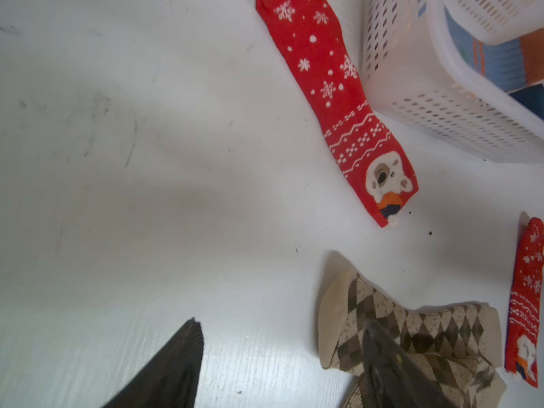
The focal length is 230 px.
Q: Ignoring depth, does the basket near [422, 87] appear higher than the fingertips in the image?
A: Yes.
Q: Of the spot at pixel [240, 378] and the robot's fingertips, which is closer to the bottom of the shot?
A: The spot at pixel [240, 378] is closer to the bottom edge than the robot's fingertips.
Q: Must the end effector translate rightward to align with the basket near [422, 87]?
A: yes
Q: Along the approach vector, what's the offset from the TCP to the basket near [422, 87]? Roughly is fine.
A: 15 centimetres in the pointing direction.
